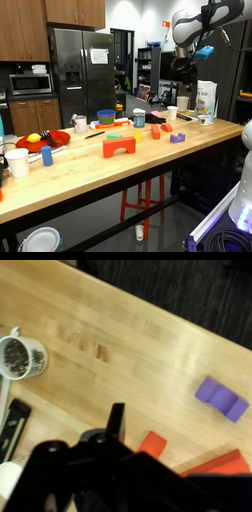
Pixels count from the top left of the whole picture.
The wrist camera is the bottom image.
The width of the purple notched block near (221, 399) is 0.039 meters.
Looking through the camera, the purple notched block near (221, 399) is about 0.417 meters away.
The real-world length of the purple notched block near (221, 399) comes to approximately 0.077 meters.
